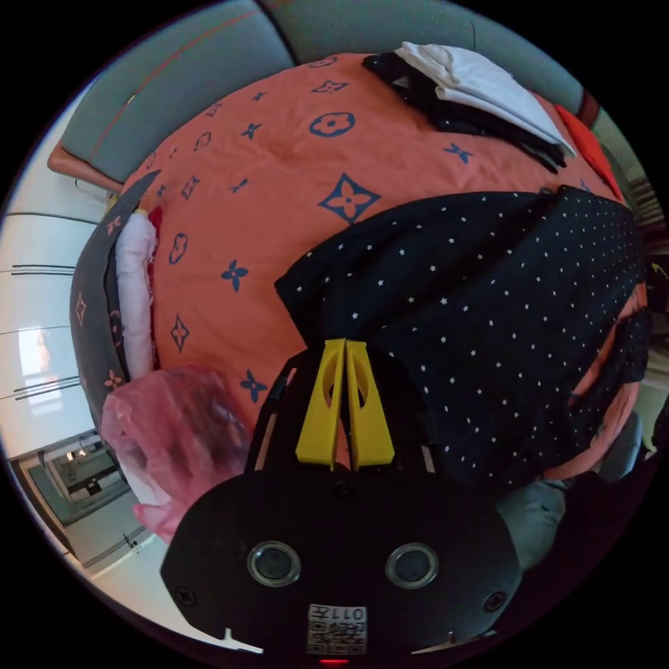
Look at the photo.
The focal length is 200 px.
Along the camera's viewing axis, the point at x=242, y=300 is 23 cm out.
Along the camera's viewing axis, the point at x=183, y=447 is 15 cm out.
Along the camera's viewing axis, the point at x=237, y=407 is 24 cm out.
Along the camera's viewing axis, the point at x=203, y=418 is 19 cm out.
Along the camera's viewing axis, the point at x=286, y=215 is 20 cm out.
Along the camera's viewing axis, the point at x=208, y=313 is 25 cm out.
